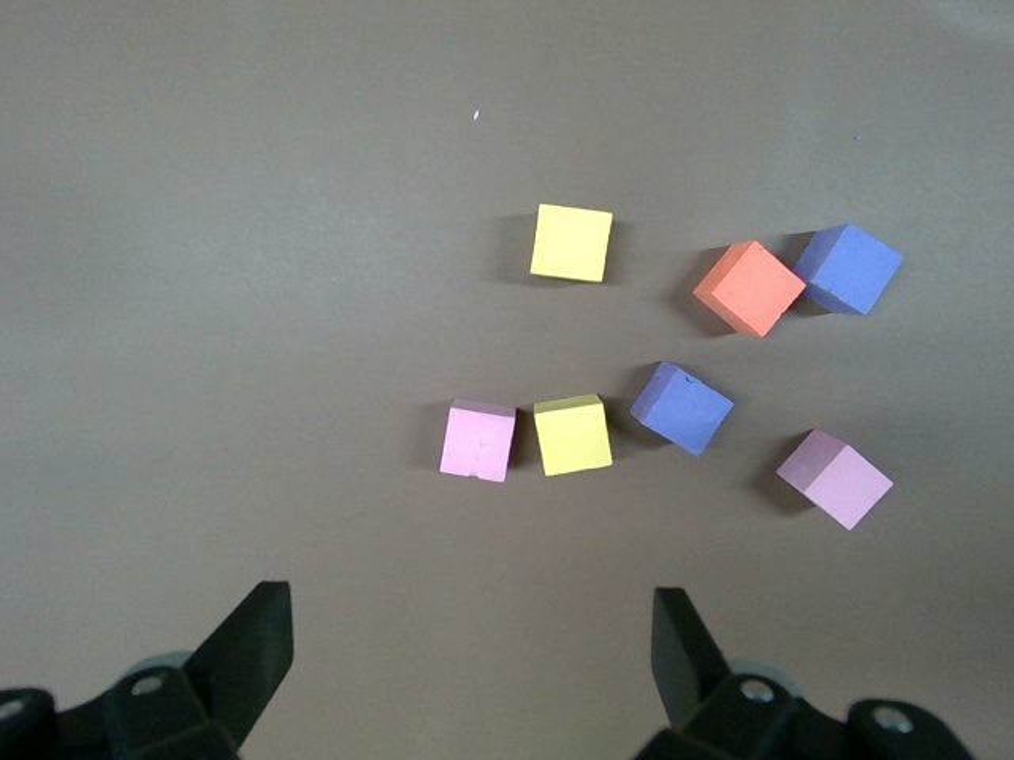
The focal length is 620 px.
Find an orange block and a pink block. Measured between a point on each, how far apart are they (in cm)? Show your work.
Orange block: pixel (748, 288), depth ≈ 53.9 cm
Pink block: pixel (480, 428), depth ≈ 56.2 cm
Gap in the image plane ≈ 26.7 cm
Depth gap = 56.2 - 53.9 = 2.3 cm
Distance = √(gap in the image plane² + depth gap²) = √(26.7² + 2.3²) = 26.8 cm
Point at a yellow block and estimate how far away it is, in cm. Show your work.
Location: (572, 431)
Edge pixels: (567, 399), (579, 471)
Span in the image = √((579 - 567)² + (471 - 399)²) = 73 px
Real span ≈ 6.7 cm
Depth = focal length · real span / span in the image = 620 · 6.7 / 73 = 56.9 cm
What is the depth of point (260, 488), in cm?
63.2
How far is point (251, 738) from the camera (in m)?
0.674
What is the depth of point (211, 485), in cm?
63.1
